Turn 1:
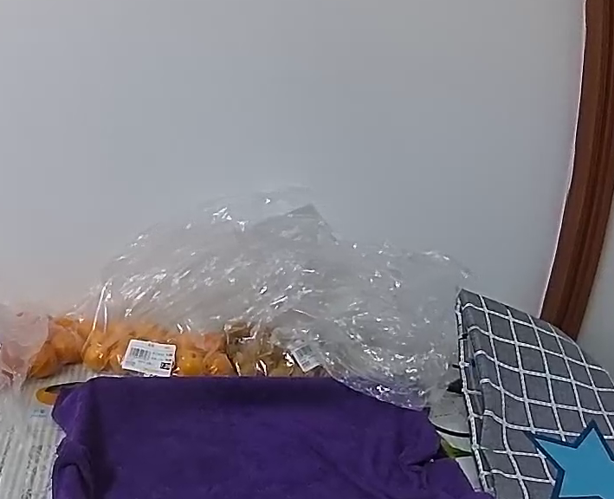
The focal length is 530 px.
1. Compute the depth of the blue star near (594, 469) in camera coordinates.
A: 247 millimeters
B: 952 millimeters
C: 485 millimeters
C
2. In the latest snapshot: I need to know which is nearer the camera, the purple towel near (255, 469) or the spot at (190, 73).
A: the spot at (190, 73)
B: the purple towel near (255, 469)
B
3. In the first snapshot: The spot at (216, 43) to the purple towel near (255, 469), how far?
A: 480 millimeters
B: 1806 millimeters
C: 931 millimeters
A
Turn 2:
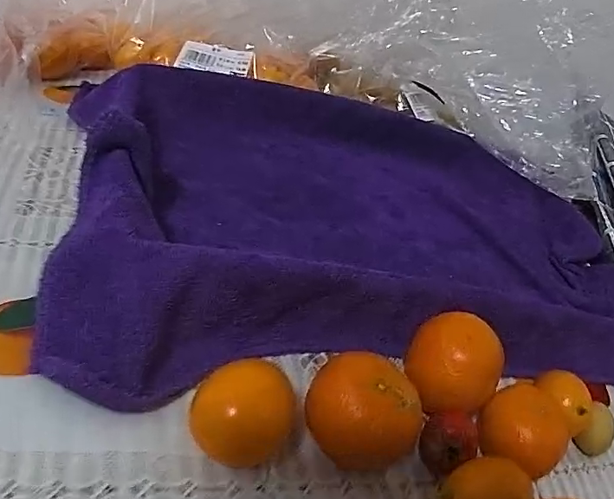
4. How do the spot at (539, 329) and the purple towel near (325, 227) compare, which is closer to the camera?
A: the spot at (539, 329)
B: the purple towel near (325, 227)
A
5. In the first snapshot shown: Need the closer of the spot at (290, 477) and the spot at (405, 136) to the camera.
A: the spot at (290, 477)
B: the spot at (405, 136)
A
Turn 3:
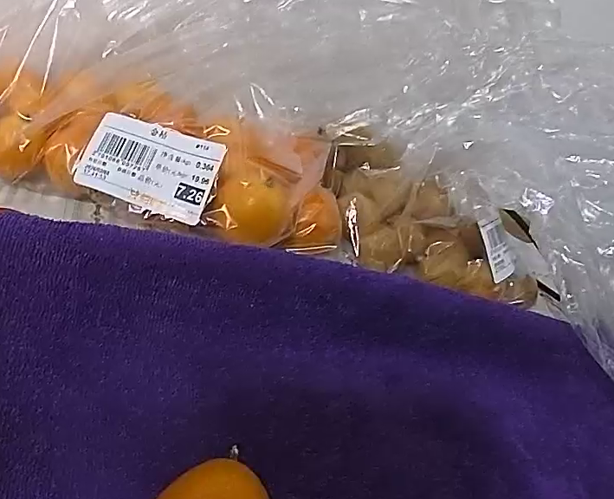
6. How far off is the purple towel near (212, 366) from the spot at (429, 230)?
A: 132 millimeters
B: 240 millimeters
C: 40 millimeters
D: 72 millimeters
A
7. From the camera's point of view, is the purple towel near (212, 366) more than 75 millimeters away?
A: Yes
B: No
A
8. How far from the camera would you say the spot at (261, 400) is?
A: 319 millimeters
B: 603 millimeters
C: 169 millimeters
C
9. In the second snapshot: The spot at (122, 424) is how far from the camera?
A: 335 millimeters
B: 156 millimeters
B
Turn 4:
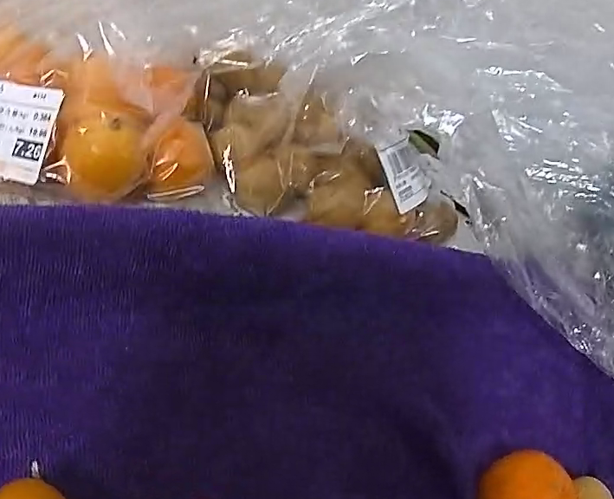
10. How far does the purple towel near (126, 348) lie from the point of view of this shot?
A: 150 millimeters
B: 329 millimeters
A
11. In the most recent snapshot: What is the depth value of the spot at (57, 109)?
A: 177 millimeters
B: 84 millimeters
A
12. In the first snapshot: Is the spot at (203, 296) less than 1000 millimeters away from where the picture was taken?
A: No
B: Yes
B
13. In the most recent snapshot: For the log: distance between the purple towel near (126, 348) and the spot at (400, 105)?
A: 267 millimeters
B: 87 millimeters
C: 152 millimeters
C
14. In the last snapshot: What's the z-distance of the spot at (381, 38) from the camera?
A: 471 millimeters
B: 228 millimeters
B
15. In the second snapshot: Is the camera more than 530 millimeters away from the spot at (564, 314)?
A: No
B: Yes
A
